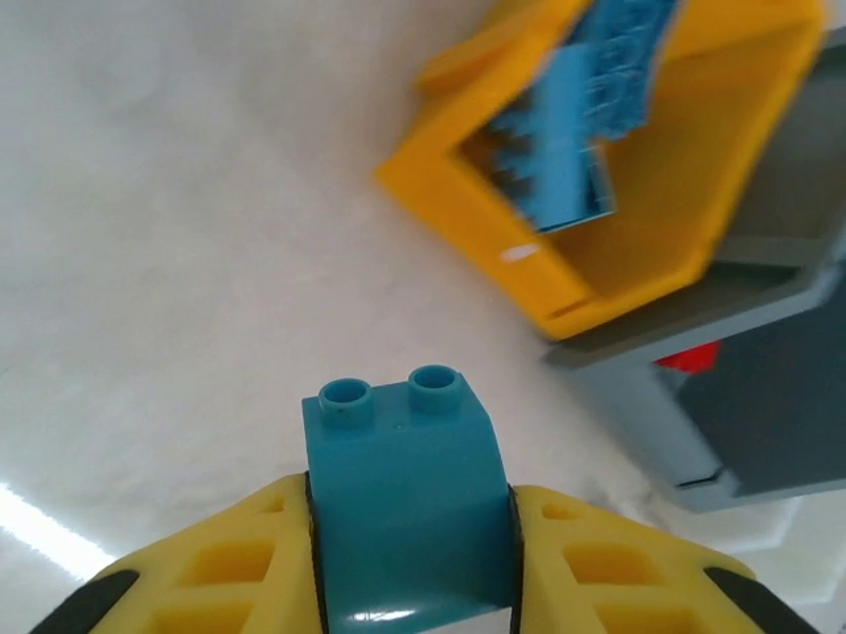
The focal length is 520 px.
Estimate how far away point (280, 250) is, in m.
0.20
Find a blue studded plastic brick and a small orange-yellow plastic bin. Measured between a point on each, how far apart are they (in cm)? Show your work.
Blue studded plastic brick: pixel (410, 489), depth ≈ 8.5 cm
Small orange-yellow plastic bin: pixel (738, 56), depth ≈ 24.0 cm
Gap across the image ≈ 21.4 cm
Depth gap = 24.0 − 8.5 = 15.5 cm
Straight-line distance = √(gap across the image² + depth gap²) = √(21.4² + 15.5²) = 26.4 cm
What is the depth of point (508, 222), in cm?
19.8
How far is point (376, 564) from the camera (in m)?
0.08
